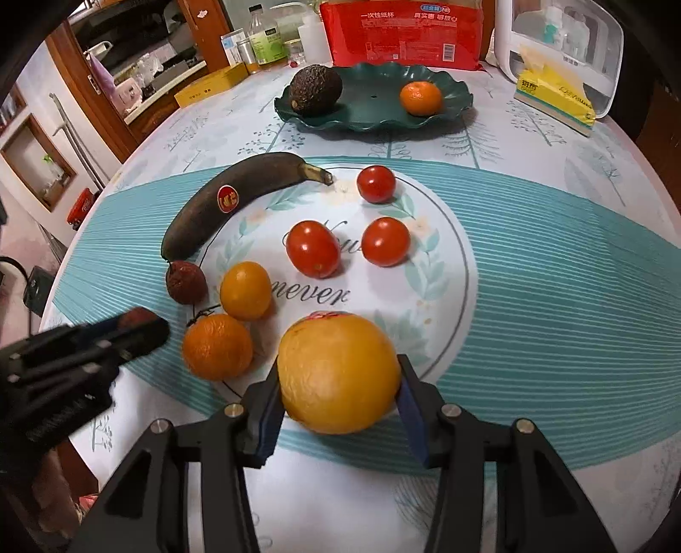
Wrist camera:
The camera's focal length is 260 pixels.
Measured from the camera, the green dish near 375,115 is 9.2 in away.
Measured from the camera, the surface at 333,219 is 7.1 in away.
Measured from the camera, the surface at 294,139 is 9.5 in away.
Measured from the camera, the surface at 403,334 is 5.5 in away.
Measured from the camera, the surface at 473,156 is 7.6 in away.
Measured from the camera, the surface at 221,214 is 7.5 in away.
